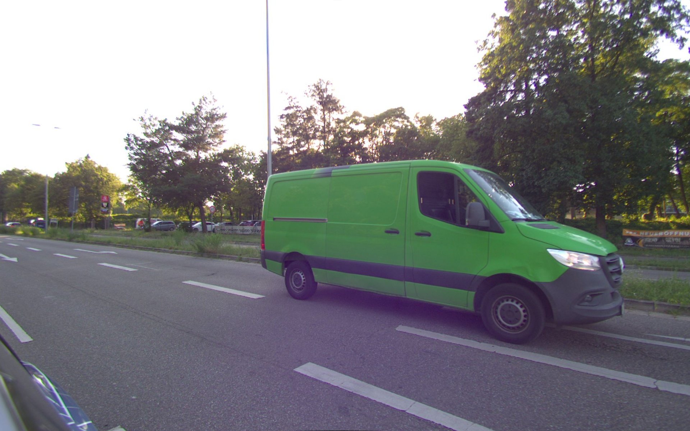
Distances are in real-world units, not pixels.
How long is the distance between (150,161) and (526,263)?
38.1 metres

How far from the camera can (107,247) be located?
20952 mm

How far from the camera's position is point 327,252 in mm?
5973

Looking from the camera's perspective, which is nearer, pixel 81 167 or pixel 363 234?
pixel 363 234

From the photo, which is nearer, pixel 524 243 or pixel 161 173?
pixel 524 243

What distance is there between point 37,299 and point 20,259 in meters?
10.7

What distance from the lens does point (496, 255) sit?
14.0 feet

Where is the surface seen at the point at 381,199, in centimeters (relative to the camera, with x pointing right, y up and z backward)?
(62, 22, -538)

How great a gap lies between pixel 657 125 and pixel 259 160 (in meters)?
54.7

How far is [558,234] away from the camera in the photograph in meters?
4.44

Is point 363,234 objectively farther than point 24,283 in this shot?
No

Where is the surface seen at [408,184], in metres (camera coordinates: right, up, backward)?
(1.16, 0.48, -6.03)

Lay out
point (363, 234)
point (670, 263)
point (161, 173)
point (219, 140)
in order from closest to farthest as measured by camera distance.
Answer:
point (363, 234)
point (670, 263)
point (161, 173)
point (219, 140)

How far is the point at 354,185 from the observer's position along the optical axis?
5763 millimetres

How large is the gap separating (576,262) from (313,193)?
3967 mm

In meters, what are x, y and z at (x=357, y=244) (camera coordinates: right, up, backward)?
(0.28, -0.45, -5.60)

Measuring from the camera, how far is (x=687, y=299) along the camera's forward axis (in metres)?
5.52

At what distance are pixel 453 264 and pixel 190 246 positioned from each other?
15045 mm

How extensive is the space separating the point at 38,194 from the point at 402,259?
3847 inches

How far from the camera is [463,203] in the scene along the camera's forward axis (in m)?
4.62

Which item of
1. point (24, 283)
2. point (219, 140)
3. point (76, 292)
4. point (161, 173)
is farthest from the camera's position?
point (219, 140)

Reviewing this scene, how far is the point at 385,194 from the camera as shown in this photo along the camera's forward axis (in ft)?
17.5

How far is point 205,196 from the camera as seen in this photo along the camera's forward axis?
121ft
